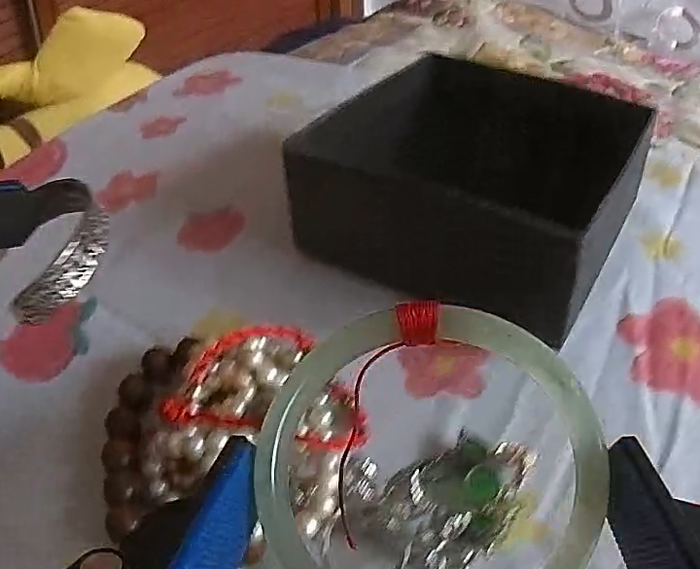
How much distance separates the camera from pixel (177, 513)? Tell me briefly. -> Pixel (177, 513) appears at a camera distance of 9 centimetres.
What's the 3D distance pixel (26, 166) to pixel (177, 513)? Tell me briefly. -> The distance from pixel (26, 166) to pixel (177, 513) is 38 centimetres.
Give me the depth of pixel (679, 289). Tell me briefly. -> Pixel (679, 289) sits 24 centimetres from the camera.
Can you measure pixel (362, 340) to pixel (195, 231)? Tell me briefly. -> distance from pixel (362, 340) to pixel (195, 231) is roughly 20 centimetres
